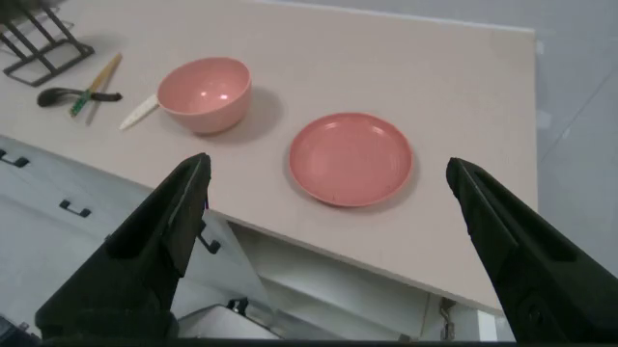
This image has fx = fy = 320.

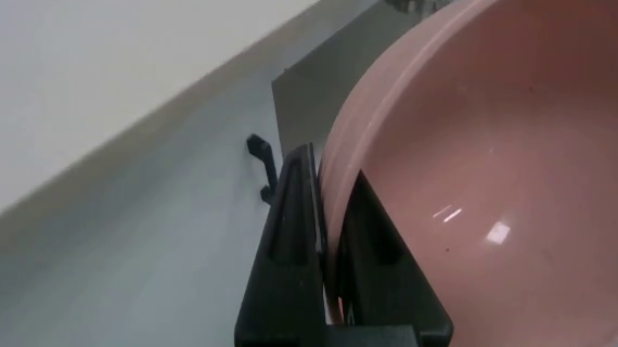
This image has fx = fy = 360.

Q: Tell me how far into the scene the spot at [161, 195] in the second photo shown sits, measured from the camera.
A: About 27 cm from the camera.
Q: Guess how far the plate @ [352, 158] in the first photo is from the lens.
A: I'd say 45 cm.
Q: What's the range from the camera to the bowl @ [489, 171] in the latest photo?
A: Somewhere near 15 cm.
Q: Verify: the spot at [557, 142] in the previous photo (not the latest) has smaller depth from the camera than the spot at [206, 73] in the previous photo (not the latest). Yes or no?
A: no
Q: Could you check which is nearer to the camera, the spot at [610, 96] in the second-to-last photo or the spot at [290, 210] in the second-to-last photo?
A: Going with the spot at [290, 210] in the second-to-last photo.
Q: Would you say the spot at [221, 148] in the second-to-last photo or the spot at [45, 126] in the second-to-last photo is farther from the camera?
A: The more distant is the spot at [45, 126] in the second-to-last photo.
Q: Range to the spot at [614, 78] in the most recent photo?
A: About 13 cm.
